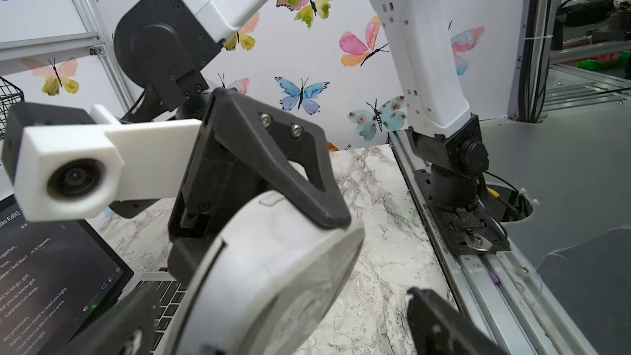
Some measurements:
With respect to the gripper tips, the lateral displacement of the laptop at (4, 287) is 33 centimeters left.
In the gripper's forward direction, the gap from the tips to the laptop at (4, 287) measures 15 centimeters.
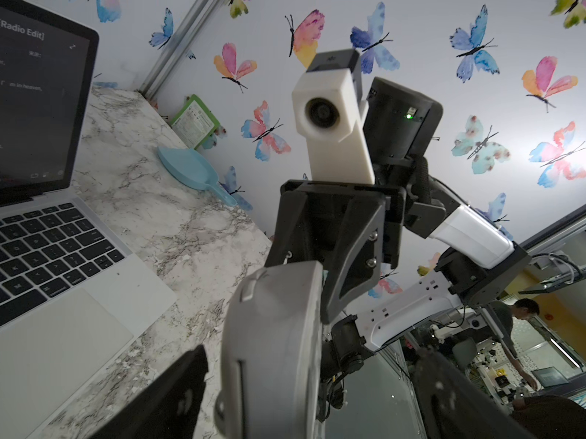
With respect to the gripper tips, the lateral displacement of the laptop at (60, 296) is 29 centimeters left.
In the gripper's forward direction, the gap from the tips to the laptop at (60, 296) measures 15 centimeters.
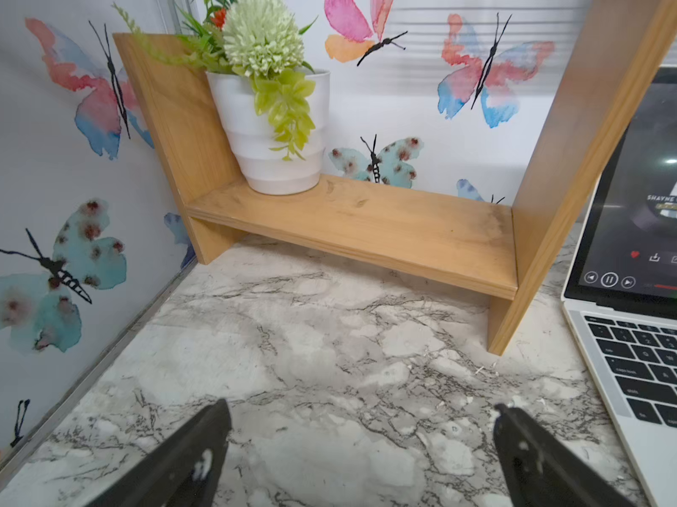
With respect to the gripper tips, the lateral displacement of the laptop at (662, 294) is 29 centimeters right.
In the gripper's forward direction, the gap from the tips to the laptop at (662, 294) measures 16 centimeters.
